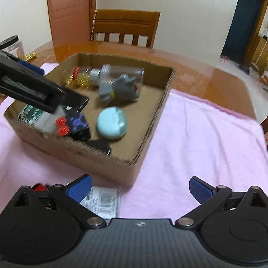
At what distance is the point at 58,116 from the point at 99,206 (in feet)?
0.524

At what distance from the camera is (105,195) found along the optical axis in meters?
0.200

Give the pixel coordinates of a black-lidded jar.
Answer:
[12,45]

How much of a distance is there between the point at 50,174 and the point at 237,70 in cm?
321.4

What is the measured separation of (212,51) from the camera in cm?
158.5

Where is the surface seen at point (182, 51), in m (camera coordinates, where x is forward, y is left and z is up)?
(1.769, -0.628, 1.106)

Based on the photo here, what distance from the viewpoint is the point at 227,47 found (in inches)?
108.84

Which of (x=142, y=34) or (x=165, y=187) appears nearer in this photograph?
(x=165, y=187)

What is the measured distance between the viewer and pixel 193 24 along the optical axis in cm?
140.4

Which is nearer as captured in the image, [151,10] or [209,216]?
[209,216]

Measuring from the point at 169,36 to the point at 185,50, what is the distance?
0.291 metres

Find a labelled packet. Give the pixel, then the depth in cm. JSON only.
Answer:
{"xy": [103, 202], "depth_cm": 19.4}

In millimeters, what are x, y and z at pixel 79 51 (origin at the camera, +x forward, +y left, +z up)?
(501, 211, 315)

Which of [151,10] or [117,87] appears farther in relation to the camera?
[151,10]

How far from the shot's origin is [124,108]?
0.297 metres

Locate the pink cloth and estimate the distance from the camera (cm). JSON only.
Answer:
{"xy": [197, 144], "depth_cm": 26.8}

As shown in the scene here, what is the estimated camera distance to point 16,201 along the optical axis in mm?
62

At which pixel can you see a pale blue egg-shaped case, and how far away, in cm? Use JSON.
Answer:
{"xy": [112, 123], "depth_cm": 23.7}

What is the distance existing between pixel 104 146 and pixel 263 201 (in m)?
0.206

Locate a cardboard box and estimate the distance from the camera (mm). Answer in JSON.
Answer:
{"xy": [156, 115], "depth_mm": 202}

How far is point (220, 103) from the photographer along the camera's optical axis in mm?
354

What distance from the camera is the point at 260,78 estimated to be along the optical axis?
7.270 feet
